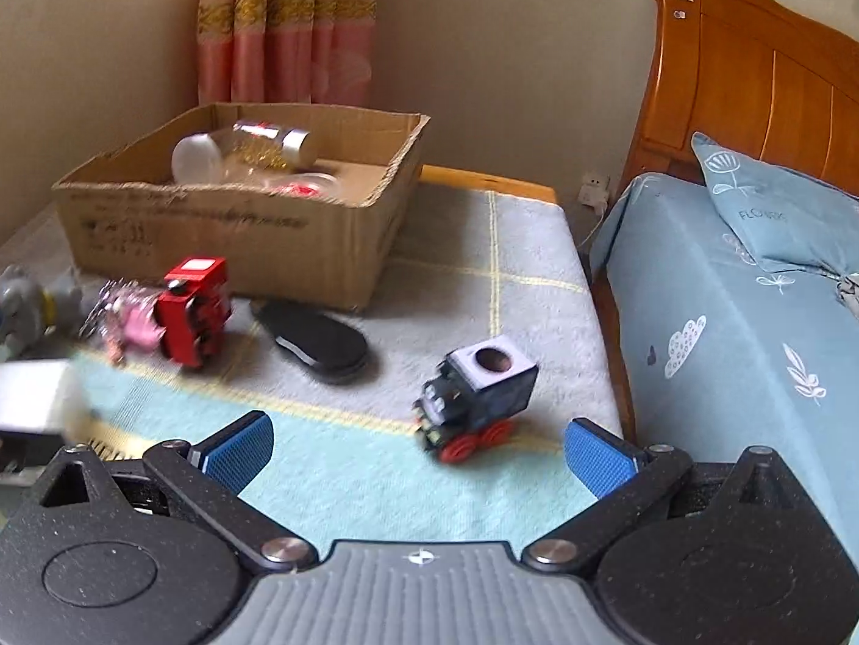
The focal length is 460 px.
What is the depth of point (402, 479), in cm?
20.1
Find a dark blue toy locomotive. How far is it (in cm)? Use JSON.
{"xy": [484, 383], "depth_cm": 18.6}
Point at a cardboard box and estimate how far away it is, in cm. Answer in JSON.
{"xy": [129, 223], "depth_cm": 25.6}
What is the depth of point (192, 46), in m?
0.57
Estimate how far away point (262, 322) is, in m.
0.26
